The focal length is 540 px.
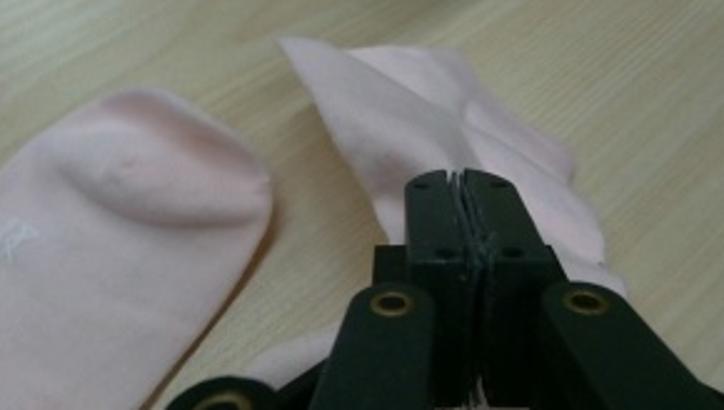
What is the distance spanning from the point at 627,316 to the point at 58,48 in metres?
0.205

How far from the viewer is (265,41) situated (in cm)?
19.9

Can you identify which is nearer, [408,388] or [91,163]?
[408,388]

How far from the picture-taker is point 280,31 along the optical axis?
0.658 ft

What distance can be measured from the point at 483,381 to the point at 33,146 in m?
0.161

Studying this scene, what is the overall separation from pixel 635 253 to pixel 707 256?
0.076ft

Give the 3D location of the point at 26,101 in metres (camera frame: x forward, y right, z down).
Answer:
(0.188, -0.111, -0.035)

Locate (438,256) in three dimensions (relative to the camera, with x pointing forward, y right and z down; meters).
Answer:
(0.080, 0.011, 0.008)

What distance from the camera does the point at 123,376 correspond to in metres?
0.150

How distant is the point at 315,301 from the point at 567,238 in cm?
7.6

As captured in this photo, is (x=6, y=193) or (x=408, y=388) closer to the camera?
(x=408, y=388)

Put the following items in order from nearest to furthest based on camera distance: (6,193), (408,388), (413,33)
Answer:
(408,388) < (6,193) < (413,33)

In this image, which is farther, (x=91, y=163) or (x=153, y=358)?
(x=91, y=163)

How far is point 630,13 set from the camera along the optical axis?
7.99 inches

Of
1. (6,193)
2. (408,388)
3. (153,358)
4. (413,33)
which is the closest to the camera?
(408,388)

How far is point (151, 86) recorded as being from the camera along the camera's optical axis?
0.622ft

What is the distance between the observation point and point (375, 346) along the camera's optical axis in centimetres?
6.4

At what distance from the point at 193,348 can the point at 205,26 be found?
0.116 meters

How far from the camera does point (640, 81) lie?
18.9cm

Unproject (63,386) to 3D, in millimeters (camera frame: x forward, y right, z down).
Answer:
(149, -76, 46)

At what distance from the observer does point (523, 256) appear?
78 millimetres

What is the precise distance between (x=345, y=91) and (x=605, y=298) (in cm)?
10.6

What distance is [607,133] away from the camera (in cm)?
17.9
